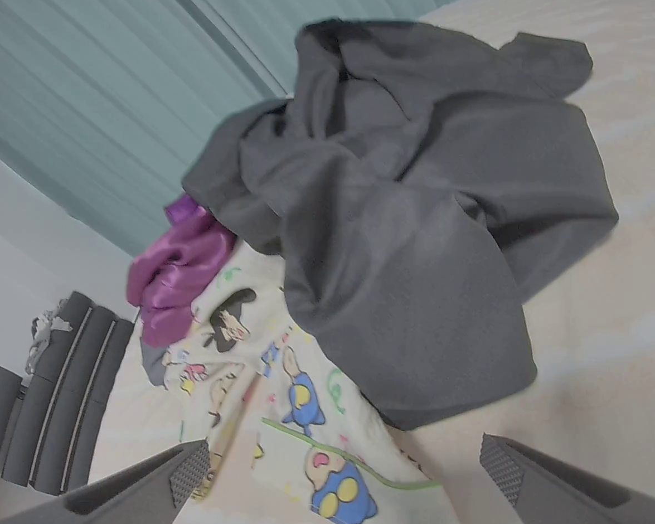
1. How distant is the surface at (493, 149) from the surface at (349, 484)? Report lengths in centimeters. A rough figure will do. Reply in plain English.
Roughly 17 centimetres.
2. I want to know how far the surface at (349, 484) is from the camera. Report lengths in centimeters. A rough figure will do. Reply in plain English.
12 centimetres, roughly.
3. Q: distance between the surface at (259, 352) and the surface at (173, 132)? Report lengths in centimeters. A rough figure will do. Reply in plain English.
I get 162 centimetres.
